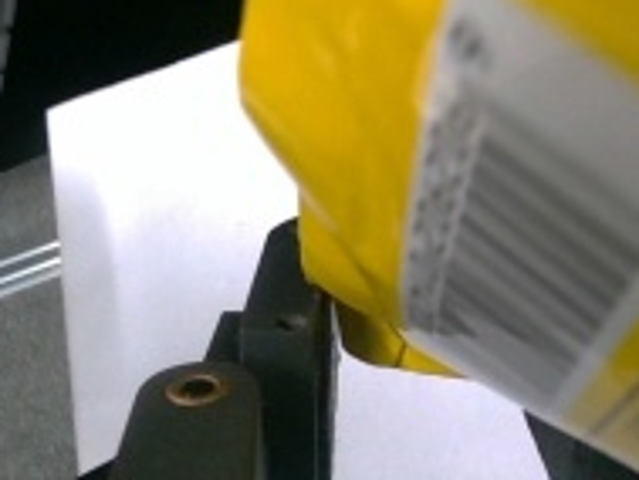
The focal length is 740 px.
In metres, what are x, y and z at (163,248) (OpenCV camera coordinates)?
(-0.061, 0.003, 0.295)

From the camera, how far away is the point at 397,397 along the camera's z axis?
0.23m

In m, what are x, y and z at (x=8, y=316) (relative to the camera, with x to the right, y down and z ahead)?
(-0.482, 0.118, 1.178)

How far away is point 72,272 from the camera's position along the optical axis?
0.30 m

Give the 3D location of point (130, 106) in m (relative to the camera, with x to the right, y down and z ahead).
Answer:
(-0.089, -0.064, 0.355)

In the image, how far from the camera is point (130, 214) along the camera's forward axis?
0.31m

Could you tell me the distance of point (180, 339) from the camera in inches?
10.40

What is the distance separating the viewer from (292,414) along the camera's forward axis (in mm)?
83

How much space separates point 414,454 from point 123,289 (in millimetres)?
132

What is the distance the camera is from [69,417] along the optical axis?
1.04 metres

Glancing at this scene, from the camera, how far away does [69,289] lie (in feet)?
0.96

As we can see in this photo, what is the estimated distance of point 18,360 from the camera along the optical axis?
111.8 cm

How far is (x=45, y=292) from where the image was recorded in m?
1.19

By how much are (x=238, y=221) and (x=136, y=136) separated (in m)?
0.08

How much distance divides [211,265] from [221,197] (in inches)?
1.35
